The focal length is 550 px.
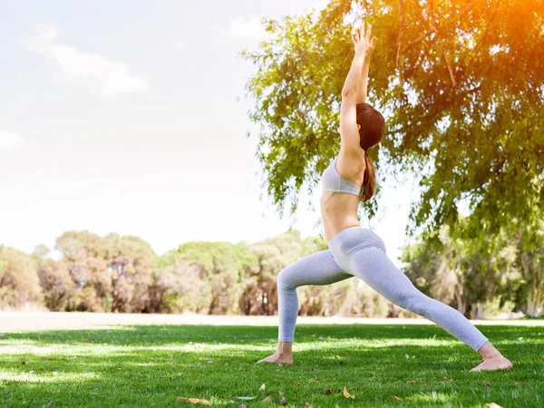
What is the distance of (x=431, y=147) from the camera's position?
11891 mm

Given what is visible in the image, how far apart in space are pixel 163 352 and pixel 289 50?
27.4ft

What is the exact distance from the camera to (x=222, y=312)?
6153cm

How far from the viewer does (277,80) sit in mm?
12484

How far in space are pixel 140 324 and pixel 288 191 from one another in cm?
988

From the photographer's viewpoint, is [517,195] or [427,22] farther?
[517,195]

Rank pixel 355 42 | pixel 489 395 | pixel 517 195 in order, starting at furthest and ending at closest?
pixel 517 195
pixel 355 42
pixel 489 395

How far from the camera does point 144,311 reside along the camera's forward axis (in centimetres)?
6131

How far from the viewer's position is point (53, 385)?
3.70 meters

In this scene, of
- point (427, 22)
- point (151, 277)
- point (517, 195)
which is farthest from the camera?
point (151, 277)

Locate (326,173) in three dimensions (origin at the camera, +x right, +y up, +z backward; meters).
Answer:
(0.45, 0.25, -4.45)

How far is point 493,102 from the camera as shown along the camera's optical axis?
36.5ft

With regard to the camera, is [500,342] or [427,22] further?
[427,22]

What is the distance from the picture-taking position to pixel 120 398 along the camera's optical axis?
322 cm

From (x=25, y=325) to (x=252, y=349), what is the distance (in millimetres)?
11932

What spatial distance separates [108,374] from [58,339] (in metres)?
5.22

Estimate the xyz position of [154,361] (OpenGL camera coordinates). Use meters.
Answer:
(-1.16, -1.55, -5.38)

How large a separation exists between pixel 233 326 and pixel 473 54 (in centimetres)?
1139

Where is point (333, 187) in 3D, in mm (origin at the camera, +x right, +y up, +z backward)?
(491, 135, -4375)

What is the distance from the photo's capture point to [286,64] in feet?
41.0

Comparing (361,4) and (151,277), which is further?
(151,277)

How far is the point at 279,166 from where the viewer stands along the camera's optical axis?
496 inches

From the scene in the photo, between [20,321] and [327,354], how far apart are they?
1699 cm
